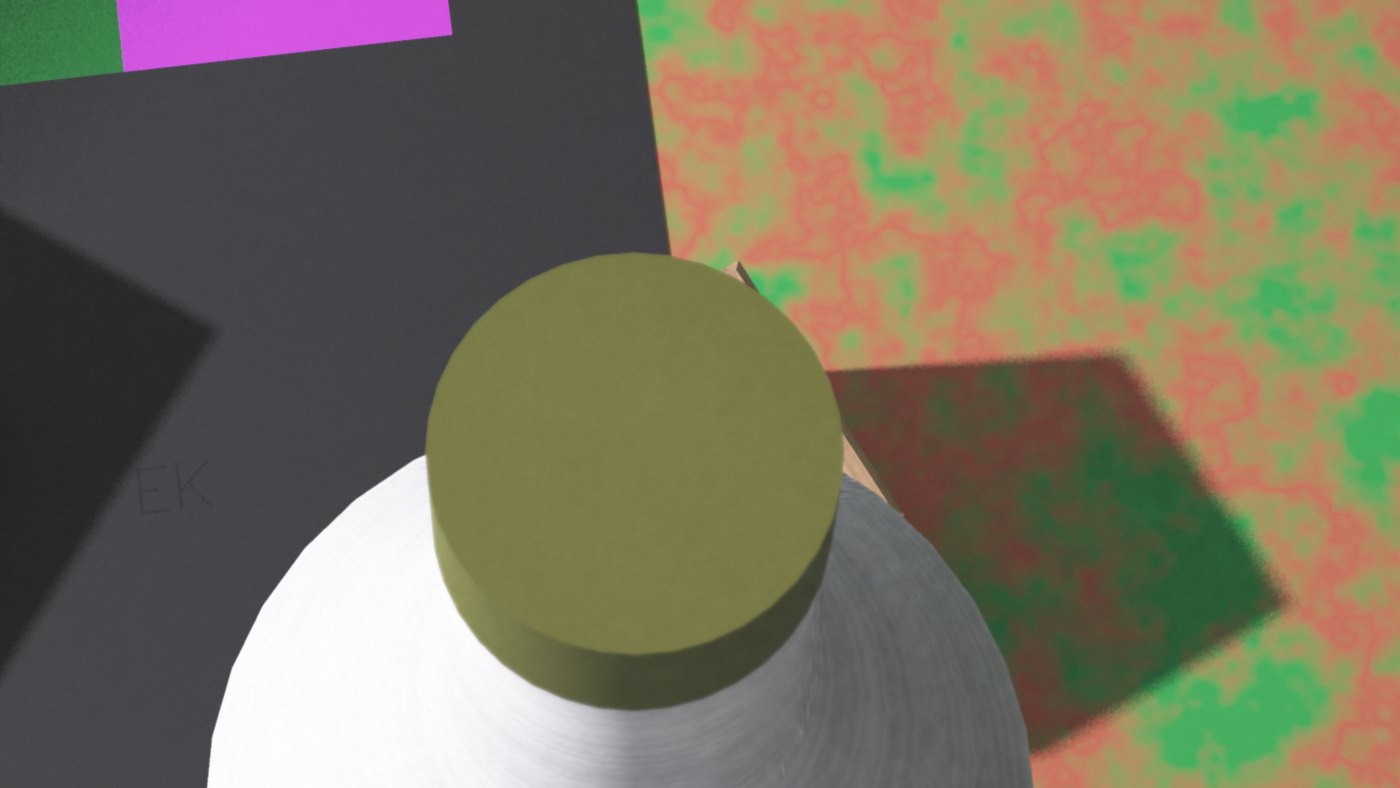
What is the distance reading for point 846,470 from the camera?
0.656m

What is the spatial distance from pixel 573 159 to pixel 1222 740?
4.47 inches

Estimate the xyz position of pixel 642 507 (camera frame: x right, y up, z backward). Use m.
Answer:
(-0.004, -0.008, -0.392)

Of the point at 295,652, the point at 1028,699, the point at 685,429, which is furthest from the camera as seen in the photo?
the point at 1028,699

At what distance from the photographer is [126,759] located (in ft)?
2.277

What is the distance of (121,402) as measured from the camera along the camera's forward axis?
0.708m

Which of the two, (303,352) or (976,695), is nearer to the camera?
(976,695)

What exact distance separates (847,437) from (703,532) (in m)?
0.266

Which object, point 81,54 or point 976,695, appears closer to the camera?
point 976,695

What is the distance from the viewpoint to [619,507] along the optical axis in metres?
0.392

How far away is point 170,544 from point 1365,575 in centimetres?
15.3

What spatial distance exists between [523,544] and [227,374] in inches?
12.66

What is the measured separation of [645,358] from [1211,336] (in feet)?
1.069

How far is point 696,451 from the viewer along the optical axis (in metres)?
0.394

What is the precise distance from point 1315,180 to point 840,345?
67 mm

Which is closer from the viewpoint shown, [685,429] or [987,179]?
[685,429]

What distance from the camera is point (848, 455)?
0.657 meters

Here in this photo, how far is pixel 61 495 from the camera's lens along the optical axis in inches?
27.71

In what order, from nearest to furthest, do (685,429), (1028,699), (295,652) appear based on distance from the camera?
(685,429), (295,652), (1028,699)

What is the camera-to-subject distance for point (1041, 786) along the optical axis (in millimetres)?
696

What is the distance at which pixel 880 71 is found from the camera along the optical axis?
72.4 cm

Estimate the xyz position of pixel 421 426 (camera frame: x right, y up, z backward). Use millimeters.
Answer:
(-36, -4, -708)

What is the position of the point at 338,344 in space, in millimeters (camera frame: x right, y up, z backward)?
(-47, 6, -711)
